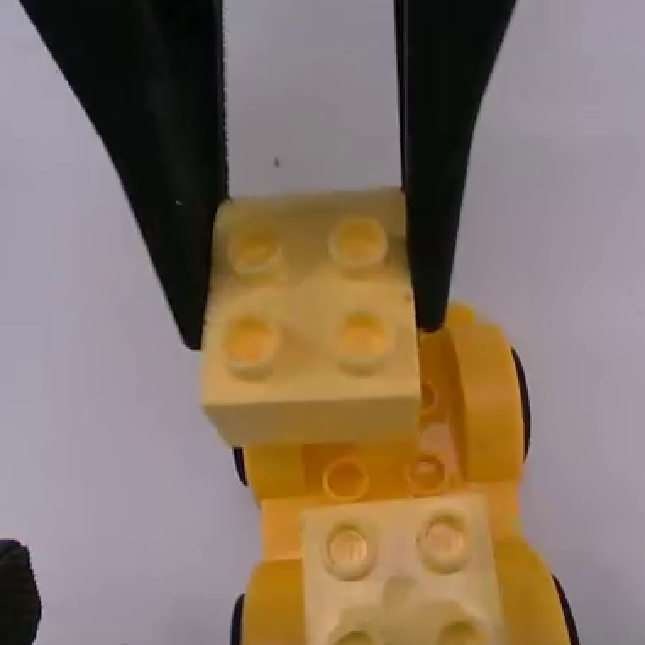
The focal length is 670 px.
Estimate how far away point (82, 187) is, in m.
0.200
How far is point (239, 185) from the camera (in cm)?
19.7
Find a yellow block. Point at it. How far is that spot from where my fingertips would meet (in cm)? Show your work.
Where the fingertips would meet: pixel (345, 576), depth ≈ 9.5 cm
Yellow block: pixel (310, 315), depth ≈ 10.0 cm
Forward = object depth - fingertip depth = 10.0 - 9.5 = 0.5 cm
Right of the fingertips ≈ -0.5 cm
Down from the fingertips ≈ -3.7 cm
Distance = sqrt(forward^2 + right^2 + down^2) = sqrt(0.5^2 + (-0.5)^2 + (-3.7)^2) = 3.8 cm
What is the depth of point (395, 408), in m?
0.098
